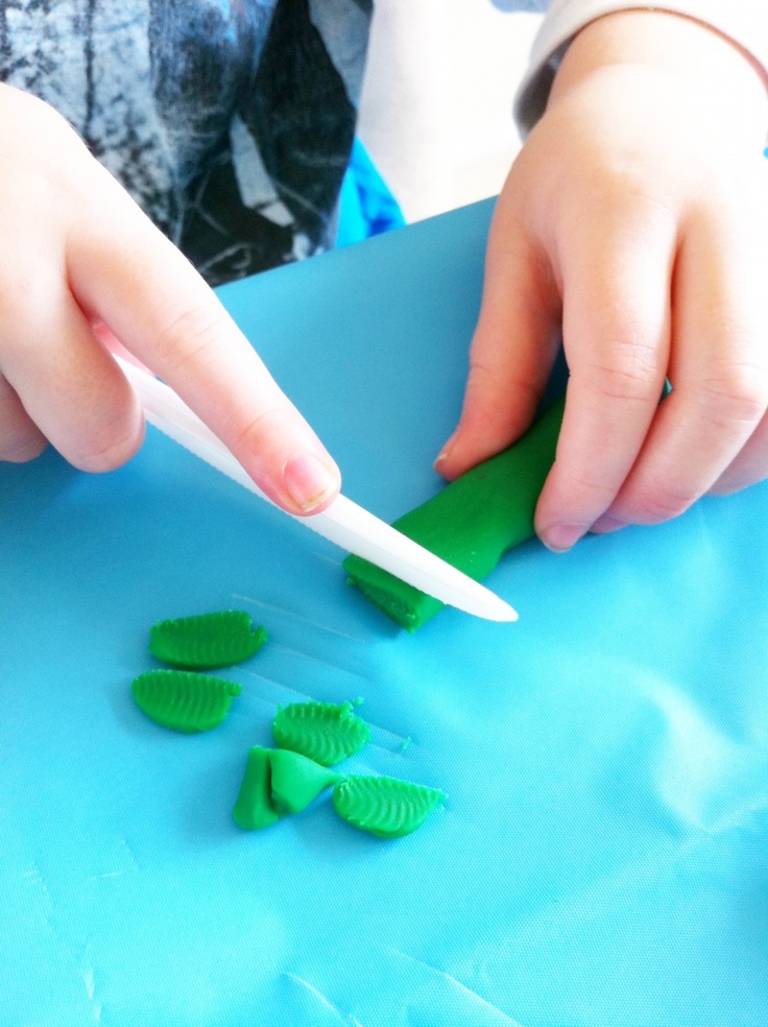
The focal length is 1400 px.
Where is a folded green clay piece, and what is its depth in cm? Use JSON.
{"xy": [469, 522], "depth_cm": 28.1}
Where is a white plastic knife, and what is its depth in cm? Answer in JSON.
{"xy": [331, 520], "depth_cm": 26.6}
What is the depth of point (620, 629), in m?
0.274
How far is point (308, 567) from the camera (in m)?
0.283
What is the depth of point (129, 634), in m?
0.275
